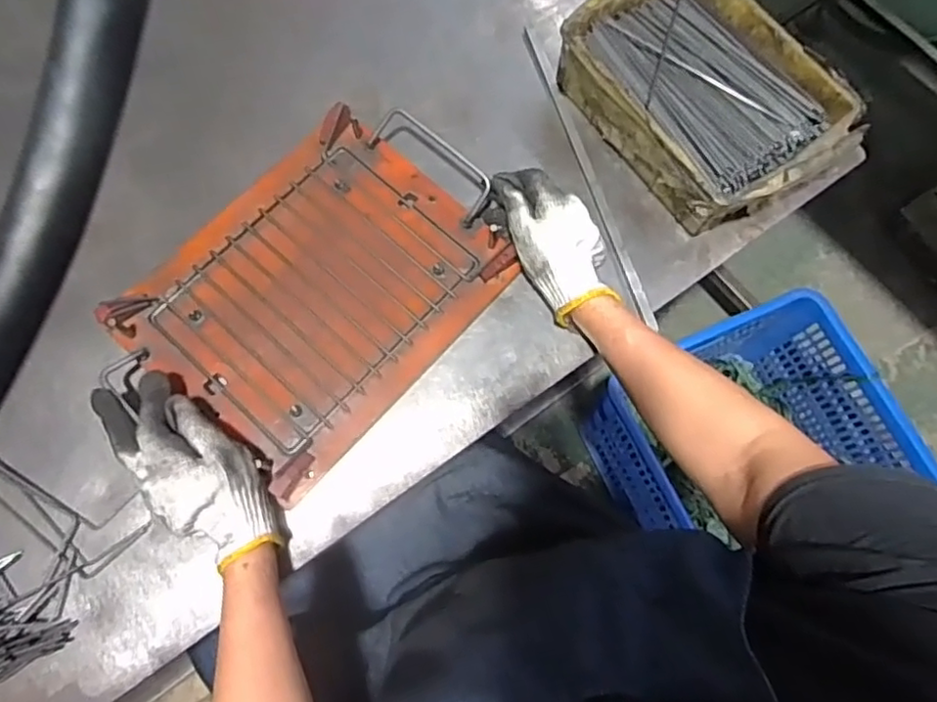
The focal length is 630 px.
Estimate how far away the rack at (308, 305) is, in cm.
57.0
